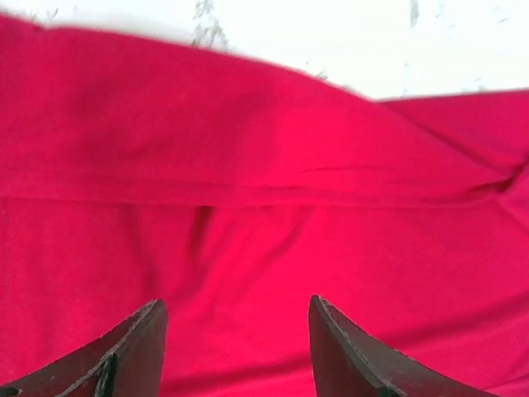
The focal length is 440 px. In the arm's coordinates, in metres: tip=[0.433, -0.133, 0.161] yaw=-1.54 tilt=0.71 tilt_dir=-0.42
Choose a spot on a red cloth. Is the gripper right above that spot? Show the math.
Red cloth: at (133, 171)
Where the gripper would land: (158, 229)
Error right in the picture ≈ -0.014 m
Error up in the picture ≈ 0.037 m
Picture right, in the arm's axes = (cos(yaw), sin(yaw)) = (cos(-1.54), sin(-1.54)) = (0.031, -1.000)
Picture up, in the arm's axes = (-sin(yaw), cos(yaw)) = (1.000, 0.031)
Move = error right × picture right + error up × picture up = -0.014 × (0.031, -1.000) + 0.037 × (1.000, 0.031) = (0.037, 0.015) m
New position = tip + move = (0.433, -0.133) + (0.037, 0.015) = (0.470, -0.118) m
Length of the move = √(0.037² + 0.015²) = 0.040 m
Lined up (within 0.02 m)? 0.040 ≥ 0.02, so no
